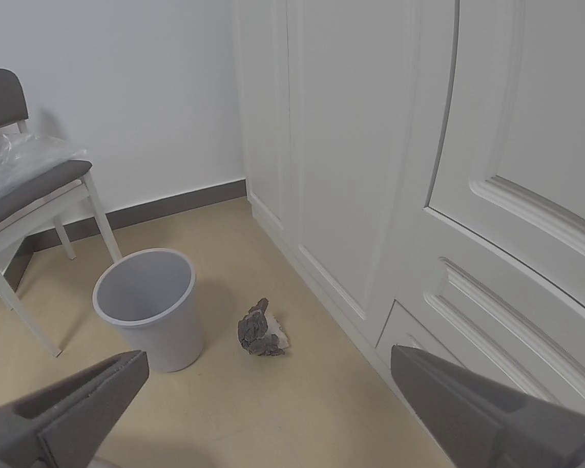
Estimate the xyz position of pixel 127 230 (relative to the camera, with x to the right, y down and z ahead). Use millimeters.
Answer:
(-756, -12, 1078)

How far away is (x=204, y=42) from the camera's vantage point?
86.9cm

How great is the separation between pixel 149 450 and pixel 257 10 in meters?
1.085

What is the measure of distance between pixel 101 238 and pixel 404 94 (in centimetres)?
124.8

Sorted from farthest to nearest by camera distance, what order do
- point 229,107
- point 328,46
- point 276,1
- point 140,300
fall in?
point 229,107 → point 140,300 → point 276,1 → point 328,46

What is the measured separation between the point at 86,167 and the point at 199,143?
0.585 metres

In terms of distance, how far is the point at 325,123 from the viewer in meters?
0.496

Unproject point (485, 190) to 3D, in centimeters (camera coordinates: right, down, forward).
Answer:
(22.2, -4.7, 26.5)

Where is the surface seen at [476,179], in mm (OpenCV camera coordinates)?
(214, -60, 271)

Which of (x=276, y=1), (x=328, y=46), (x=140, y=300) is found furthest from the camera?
(x=140, y=300)

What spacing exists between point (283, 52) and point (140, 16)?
68.6 centimetres

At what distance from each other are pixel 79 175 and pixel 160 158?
525 millimetres

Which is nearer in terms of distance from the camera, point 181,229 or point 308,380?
point 308,380

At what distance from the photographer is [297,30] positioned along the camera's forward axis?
459 millimetres

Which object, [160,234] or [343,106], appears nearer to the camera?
[343,106]

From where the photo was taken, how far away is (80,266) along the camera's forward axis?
858 millimetres

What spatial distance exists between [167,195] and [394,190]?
1050 mm

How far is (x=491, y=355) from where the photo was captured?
0.285 m

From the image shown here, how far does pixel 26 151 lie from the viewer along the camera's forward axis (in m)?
0.489

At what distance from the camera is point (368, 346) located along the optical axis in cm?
59.4

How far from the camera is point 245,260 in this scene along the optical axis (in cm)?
93.0

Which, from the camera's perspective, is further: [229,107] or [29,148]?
[229,107]

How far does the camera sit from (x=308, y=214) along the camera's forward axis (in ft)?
2.201
